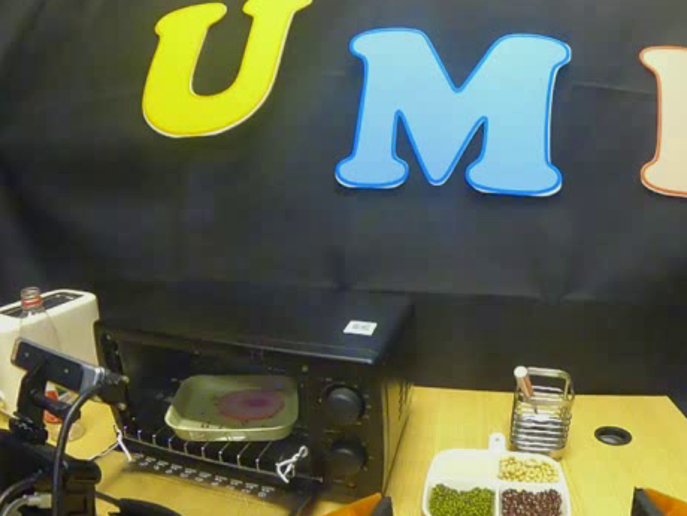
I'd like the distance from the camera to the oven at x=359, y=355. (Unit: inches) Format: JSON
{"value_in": 17}
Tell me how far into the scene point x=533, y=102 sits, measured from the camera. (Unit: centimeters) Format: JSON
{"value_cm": 65}
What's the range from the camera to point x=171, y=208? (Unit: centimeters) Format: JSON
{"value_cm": 85}
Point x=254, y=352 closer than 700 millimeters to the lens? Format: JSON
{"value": true}
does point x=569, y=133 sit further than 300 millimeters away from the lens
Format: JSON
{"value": true}
